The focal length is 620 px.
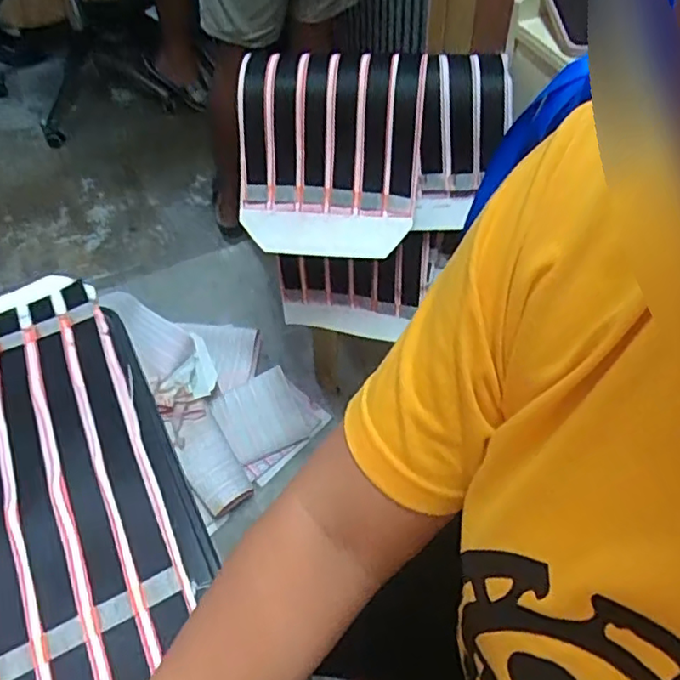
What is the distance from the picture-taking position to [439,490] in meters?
0.324

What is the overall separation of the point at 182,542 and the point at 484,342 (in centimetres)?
30.6

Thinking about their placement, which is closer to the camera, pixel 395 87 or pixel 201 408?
pixel 395 87

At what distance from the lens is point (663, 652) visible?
0.234 metres

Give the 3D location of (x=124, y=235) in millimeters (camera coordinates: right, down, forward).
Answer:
(-599, -292, 1714)

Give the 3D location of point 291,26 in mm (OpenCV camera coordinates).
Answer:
(-113, -726, 1430)

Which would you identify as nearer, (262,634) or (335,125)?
(262,634)

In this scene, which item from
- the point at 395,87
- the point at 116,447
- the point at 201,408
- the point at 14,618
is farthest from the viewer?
the point at 201,408

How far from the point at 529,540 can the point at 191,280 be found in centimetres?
132.0

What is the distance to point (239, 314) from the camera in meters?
1.508

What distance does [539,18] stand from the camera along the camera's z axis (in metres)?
0.700

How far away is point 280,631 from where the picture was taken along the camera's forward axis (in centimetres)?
34.8

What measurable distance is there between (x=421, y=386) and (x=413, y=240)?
50.8 cm

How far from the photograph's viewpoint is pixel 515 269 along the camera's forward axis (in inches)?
10.44

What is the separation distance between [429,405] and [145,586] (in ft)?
0.877

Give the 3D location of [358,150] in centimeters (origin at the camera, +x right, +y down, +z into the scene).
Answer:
(2.2, -22.5, 73.1)

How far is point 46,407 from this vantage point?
1.766 ft

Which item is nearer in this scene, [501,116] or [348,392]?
[501,116]

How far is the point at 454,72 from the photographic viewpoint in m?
0.706

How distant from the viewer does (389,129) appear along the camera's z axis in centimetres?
71.9

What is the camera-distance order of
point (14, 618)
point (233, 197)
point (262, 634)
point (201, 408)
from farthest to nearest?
point (233, 197) > point (201, 408) > point (14, 618) > point (262, 634)

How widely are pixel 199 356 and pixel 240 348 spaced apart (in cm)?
9.5

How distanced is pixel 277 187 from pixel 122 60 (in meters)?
1.864
